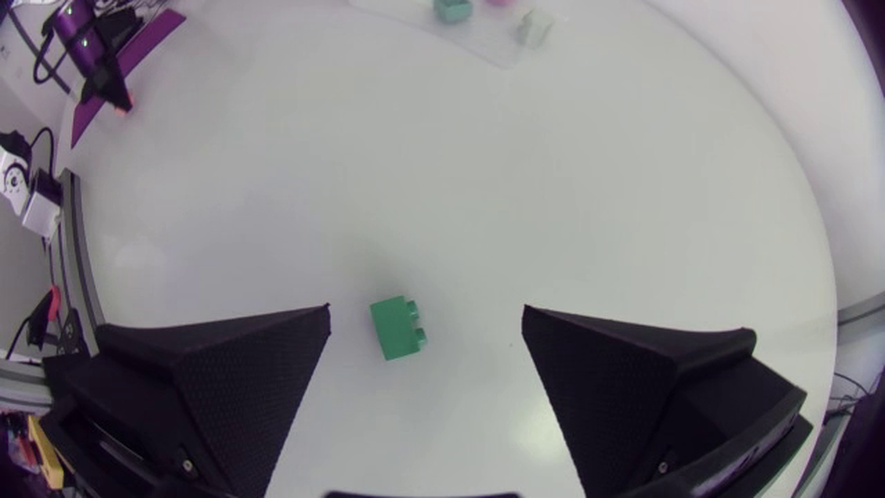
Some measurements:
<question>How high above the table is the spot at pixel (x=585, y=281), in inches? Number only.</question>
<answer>0</answer>
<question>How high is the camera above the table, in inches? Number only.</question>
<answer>8</answer>
